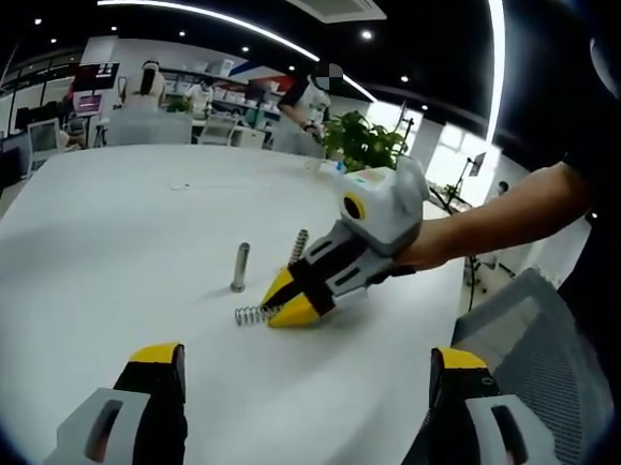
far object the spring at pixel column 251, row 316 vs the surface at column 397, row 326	surface at column 397, row 326
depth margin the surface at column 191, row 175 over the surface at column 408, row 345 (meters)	0.31
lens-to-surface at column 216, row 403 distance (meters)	0.12
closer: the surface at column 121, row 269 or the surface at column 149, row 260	surface at column 121, row 269
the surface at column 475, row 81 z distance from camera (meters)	2.41
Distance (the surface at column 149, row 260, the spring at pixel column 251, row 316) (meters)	0.15
